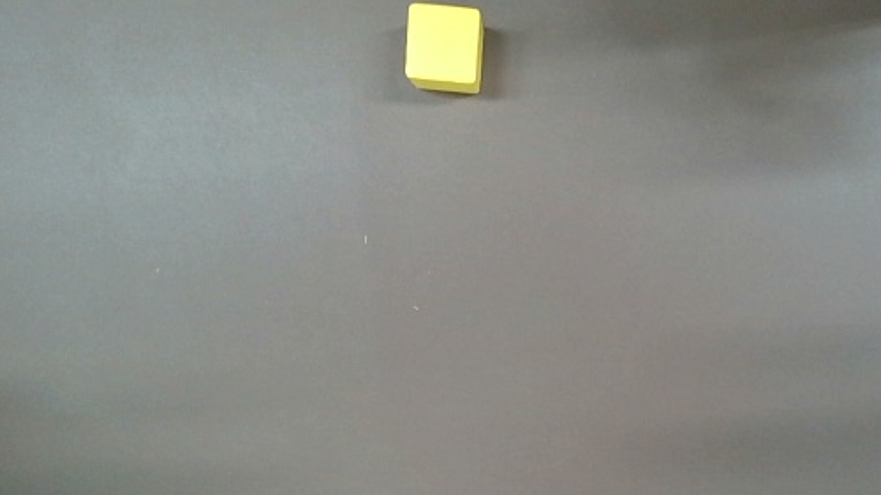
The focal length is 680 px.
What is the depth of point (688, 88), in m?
0.517
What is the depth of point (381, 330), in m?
0.560
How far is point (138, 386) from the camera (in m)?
0.573
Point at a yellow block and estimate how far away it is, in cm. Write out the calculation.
Location: (446, 32)
Edge pixels: (442, 89), (447, 5)
Size in pixels = √((447 − 442)² + (89 − 5)²) = 84 px
Physical size ≈ 5.5 cm
Distance = focal length × physical size ÷ size in pixels = 680 × 5.5 ÷ 84 = 44.5 cm
